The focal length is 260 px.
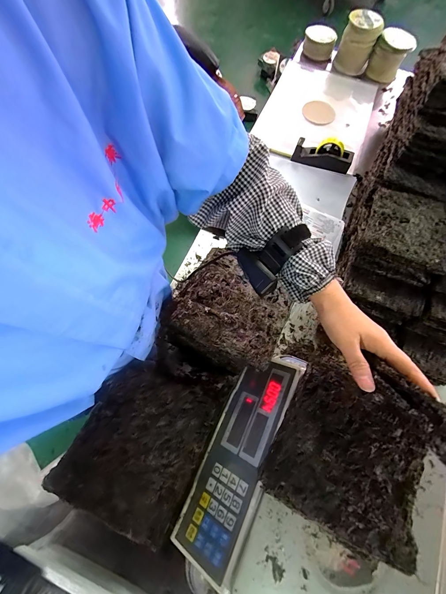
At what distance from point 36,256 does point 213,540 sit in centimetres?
44.4

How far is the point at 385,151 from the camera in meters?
0.742

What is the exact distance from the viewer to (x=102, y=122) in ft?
0.698

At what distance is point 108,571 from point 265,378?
427 millimetres

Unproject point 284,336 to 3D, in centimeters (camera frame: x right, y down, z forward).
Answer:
(17.2, 10.9, 71.6)

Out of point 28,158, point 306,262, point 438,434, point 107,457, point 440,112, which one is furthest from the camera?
point 440,112

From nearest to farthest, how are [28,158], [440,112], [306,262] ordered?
[28,158] < [306,262] < [440,112]

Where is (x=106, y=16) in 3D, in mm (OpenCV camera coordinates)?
(-72, -174, 159)

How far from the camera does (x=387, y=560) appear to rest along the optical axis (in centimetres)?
29.1

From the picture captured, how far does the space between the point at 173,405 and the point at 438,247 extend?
2.026 feet

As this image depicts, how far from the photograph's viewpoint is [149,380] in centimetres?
43.4

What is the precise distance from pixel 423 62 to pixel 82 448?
3.996 feet

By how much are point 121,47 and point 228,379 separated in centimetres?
61.9

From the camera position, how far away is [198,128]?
0.245 metres

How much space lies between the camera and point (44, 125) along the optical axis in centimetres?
16.9

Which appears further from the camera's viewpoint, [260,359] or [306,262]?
[260,359]

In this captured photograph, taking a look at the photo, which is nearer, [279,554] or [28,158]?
[28,158]

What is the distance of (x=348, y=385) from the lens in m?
0.371

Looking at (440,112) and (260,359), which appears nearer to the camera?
(260,359)

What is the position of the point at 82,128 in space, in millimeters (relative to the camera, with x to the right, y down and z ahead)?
(-99, -120, 182)

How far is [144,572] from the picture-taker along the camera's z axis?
17.93 inches

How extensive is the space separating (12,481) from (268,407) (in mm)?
696

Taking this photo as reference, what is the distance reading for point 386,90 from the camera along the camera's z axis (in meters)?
1.075
